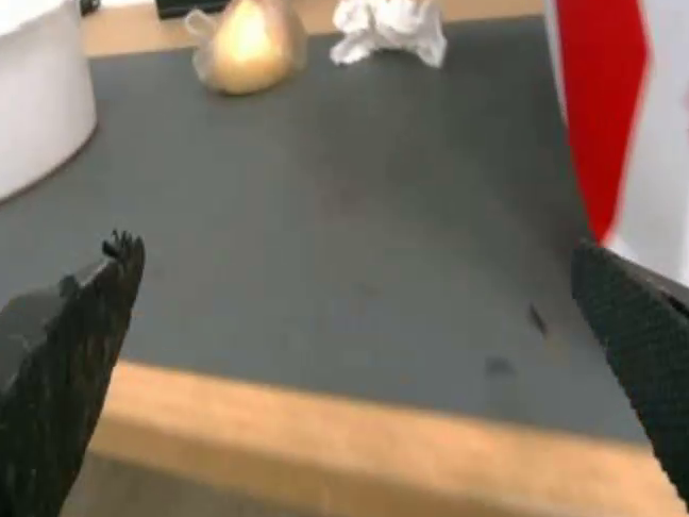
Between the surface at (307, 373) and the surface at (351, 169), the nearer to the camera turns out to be the surface at (307, 373).
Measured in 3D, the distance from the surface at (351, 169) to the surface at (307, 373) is 14 cm.
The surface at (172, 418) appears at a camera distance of 22 cm.
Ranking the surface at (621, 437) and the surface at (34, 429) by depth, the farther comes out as the surface at (621, 437).
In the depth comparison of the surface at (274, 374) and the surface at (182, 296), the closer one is the surface at (274, 374).
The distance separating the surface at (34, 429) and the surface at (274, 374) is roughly 15 cm.
